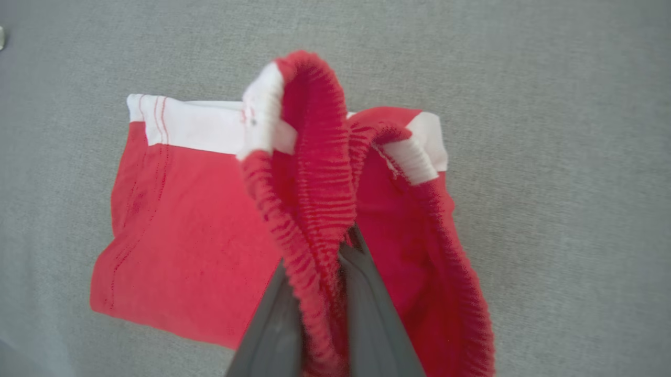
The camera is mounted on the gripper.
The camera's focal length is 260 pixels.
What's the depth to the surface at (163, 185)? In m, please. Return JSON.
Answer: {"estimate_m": 0.189}
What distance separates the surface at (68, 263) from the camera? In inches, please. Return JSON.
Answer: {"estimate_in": 8.4}
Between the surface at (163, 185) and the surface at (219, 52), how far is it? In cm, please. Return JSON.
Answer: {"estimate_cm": 11.1}
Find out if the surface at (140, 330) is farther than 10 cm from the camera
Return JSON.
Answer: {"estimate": true}
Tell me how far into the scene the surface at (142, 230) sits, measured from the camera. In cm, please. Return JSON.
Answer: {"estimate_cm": 18.4}
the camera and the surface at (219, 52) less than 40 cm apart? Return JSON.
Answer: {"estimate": true}
